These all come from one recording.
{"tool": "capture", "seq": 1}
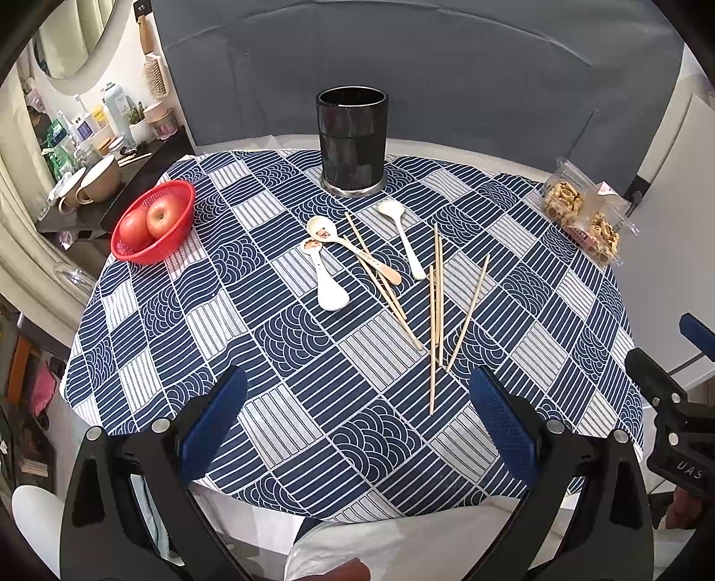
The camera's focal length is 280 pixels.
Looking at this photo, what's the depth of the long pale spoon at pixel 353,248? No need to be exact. Approximately 36 cm.
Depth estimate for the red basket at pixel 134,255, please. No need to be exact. Approximately 30 cm.
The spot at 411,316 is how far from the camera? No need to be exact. Approximately 32 cm.
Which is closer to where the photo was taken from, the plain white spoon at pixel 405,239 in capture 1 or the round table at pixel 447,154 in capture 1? The plain white spoon.
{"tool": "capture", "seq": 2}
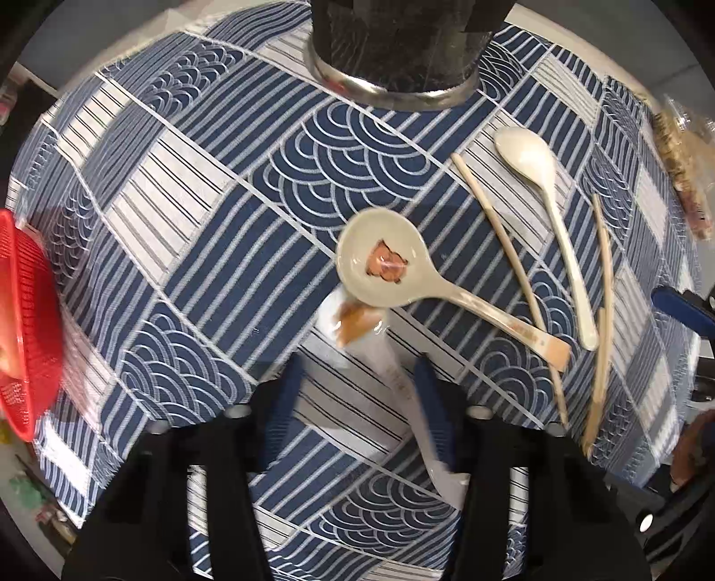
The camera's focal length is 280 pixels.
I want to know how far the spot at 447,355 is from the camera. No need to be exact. Approximately 12 cm.
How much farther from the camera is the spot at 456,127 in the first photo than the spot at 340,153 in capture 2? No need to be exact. 34 cm.
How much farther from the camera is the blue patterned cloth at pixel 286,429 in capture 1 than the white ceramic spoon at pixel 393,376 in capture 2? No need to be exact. 13 cm.
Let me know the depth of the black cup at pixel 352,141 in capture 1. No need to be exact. Approximately 34 cm.
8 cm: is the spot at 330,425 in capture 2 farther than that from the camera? Yes.
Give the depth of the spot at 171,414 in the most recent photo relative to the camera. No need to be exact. Approximately 11 cm.
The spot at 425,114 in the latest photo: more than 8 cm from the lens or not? Yes.
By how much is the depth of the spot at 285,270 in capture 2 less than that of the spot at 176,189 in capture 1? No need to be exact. 27 cm.
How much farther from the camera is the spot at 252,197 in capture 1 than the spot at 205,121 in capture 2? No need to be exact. 32 cm.
